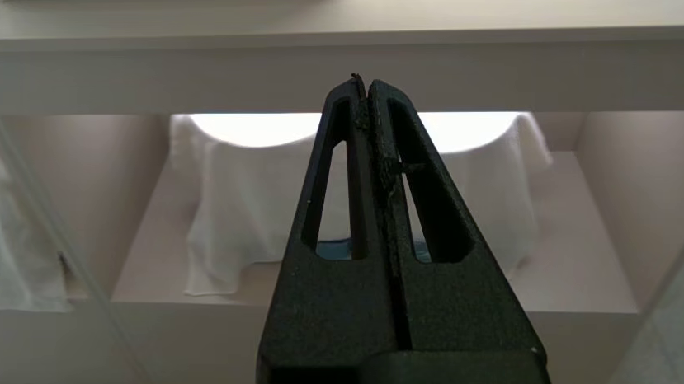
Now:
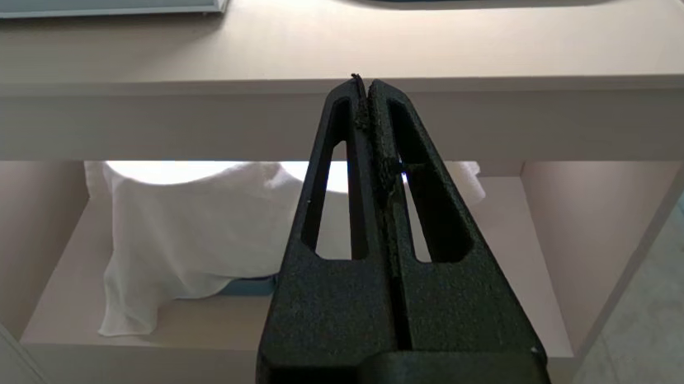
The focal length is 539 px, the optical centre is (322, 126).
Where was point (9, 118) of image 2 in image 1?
[153, 70]
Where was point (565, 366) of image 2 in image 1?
[627, 325]
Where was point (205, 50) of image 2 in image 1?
[329, 9]
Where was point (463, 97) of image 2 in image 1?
[571, 48]
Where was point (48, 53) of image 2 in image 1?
[188, 12]
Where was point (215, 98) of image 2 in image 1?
[346, 50]
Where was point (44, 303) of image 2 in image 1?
[129, 266]
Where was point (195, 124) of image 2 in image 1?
[323, 76]
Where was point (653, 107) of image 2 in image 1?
out of view
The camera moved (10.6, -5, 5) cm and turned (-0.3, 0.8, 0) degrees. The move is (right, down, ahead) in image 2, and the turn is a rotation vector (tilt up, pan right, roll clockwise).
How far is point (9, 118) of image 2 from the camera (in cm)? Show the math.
In image 1: (153, 70)
Lens distortion: small
Without the rotation = (153, 70) rotated by (0.3, -0.8, 0) degrees = (145, 67)
Shift in x = 145 - 9 = 136 px
Pixels from centre = 145 - 322 = -177 px
Depth = (focal length * move right - pixels from centre * move ahead) / shift = (539 * 10.6 - (-177) * 5) / 136 = (5713.4 - (-885)) / 136 = 6598.4 / 136 = 48.5 cm
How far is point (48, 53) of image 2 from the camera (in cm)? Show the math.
In image 1: (188, 12)
Lens distortion: small
Without the rotation = (188, 12) rotated by (0.3, -0.8, 0) degrees = (180, 9)
Shift in x = 180 - 48 = 132 px
Pixels from centre = 180 - 322 = -142 px
Depth = (focal length * move right - pixels from centre * move ahead) / shift = (539 * 10.6 - (-142) * 5) / 132 = (5713.4 - (-710)) / 132 = 6423.4 / 132 = 48.7 cm
